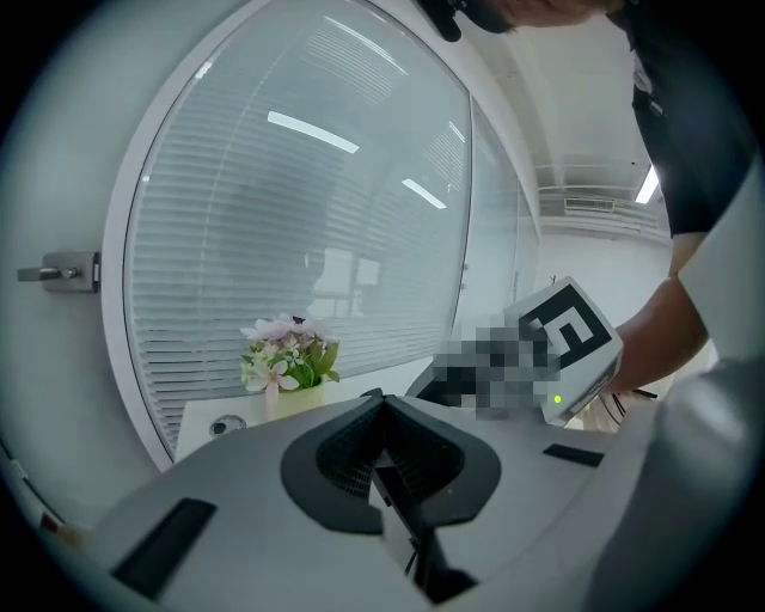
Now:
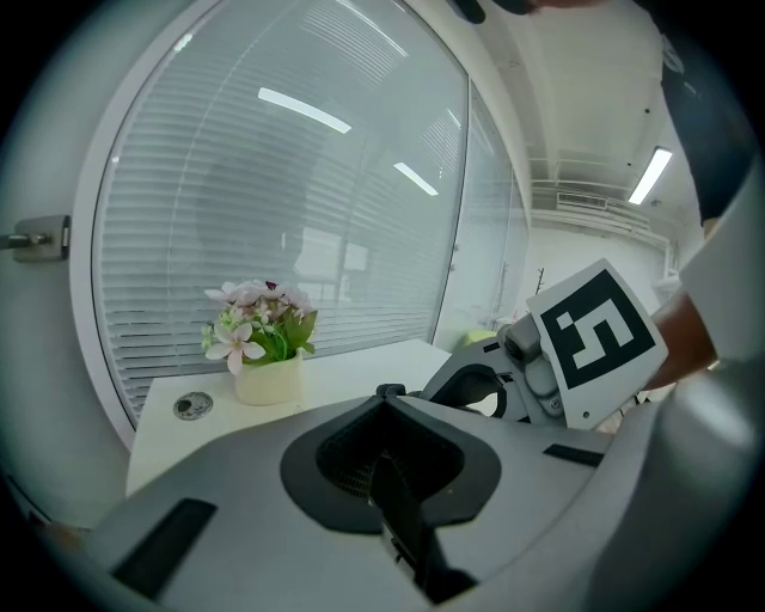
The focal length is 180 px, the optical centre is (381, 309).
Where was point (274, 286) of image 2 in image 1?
[300, 320]
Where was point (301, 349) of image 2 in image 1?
[325, 376]
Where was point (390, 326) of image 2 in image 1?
[404, 347]
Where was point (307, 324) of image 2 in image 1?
[331, 353]
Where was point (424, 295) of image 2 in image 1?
[436, 315]
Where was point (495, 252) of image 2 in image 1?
[505, 265]
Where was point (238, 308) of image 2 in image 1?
[272, 345]
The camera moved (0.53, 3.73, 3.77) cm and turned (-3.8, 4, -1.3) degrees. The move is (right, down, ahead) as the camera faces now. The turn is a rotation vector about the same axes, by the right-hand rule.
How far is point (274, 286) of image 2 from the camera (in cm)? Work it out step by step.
In image 1: (300, 320)
Lens distortion: too large to triangulate
Depth ≈ 27.3 cm
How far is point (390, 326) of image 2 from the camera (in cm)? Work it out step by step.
In image 1: (404, 347)
Lens distortion: small
With the camera's turn undone = (404, 347) rotated by (3.8, -4, 1.3) degrees = (390, 335)
Shift in y = 335 - 326 = 9 px, too small to triangulate
Depth ≈ 64.1 cm
